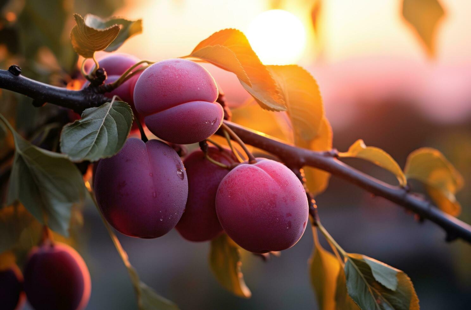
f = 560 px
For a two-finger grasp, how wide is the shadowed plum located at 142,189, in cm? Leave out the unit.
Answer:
4.6
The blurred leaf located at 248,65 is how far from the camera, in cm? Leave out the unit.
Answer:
29.4
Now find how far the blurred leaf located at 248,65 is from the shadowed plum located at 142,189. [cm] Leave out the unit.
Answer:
8.6
